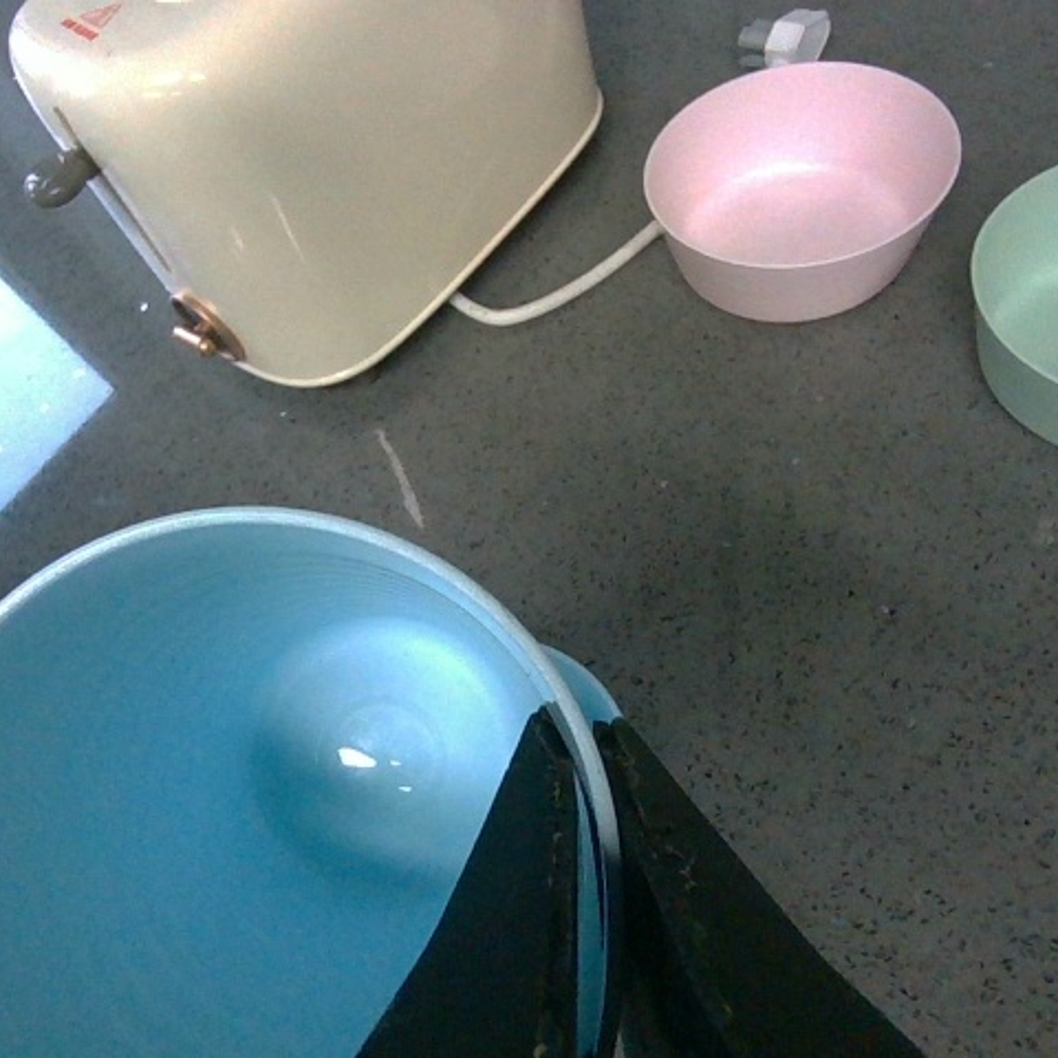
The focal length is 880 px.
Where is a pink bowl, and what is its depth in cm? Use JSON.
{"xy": [803, 186], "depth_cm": 38.0}
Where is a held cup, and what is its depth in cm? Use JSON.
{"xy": [190, 816], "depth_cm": 14.3}
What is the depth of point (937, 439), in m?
0.316
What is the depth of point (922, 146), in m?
0.337
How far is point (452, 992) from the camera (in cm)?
6.1
